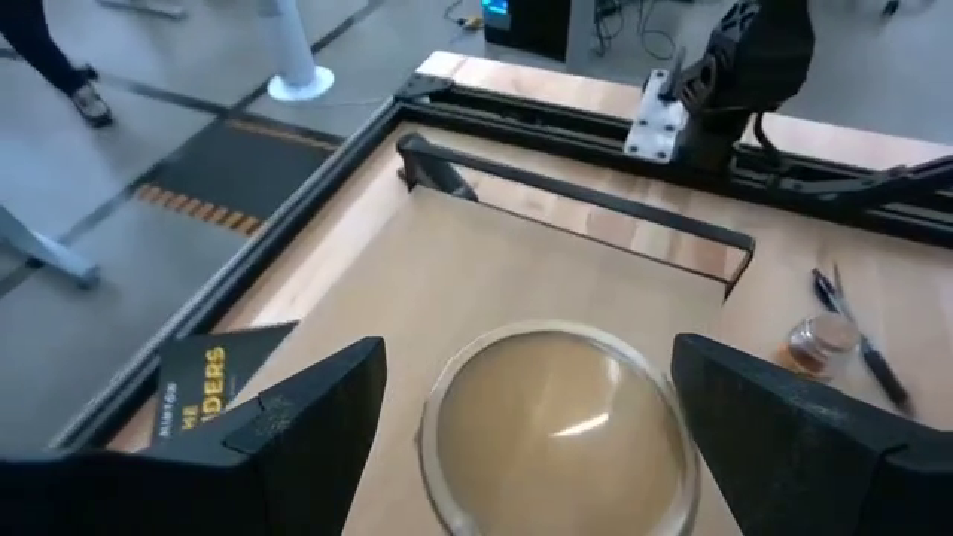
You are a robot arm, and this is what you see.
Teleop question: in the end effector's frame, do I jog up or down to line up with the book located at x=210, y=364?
down
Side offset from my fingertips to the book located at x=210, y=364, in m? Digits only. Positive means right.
-0.220
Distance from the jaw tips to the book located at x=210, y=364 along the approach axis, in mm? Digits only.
229
